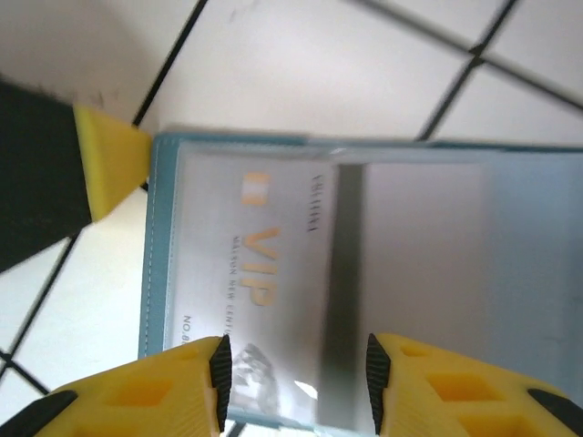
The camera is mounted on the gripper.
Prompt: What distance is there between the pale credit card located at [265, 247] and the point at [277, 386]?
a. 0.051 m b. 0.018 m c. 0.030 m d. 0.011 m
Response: a.

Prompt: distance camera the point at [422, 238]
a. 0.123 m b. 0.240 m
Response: a.

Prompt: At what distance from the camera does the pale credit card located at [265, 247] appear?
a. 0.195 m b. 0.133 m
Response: b.

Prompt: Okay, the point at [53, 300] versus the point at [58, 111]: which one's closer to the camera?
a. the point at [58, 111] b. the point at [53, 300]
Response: a.

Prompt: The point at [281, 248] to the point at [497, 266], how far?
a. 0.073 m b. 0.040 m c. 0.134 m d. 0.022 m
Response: a.

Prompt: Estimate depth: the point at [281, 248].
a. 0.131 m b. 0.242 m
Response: a.

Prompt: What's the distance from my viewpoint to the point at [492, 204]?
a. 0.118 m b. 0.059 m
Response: a.

